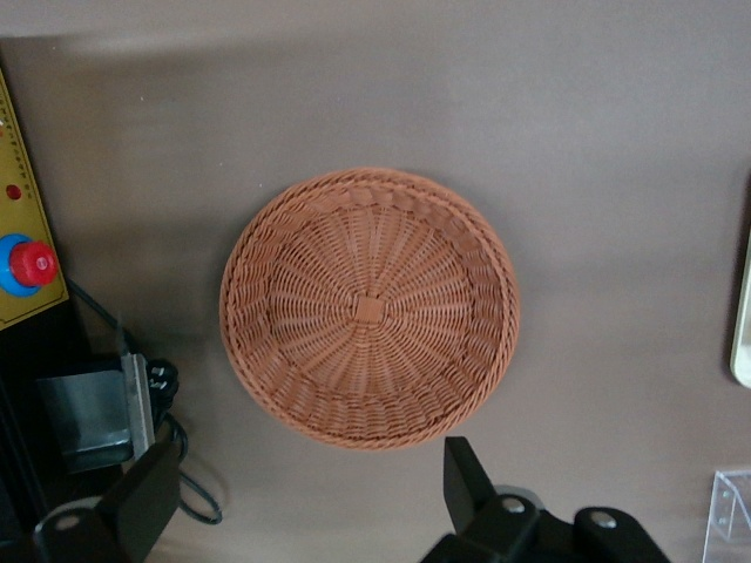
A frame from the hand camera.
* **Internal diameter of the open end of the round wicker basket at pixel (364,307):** 27.4 centimetres
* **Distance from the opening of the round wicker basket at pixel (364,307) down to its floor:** 4.3 centimetres
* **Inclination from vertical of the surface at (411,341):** 89°
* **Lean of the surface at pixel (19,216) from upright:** 3°
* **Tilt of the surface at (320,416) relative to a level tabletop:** 56°
